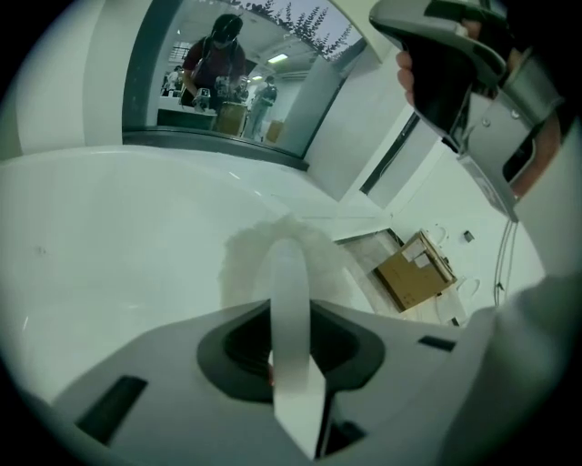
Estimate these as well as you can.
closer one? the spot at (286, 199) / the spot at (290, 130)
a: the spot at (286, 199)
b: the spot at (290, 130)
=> a
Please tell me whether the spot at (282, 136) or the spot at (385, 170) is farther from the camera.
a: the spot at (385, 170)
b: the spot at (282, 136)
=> a
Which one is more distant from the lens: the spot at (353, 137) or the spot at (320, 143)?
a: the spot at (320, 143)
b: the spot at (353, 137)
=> a
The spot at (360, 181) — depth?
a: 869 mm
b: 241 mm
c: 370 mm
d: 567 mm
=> d
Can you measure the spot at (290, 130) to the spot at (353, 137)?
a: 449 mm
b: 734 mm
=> a
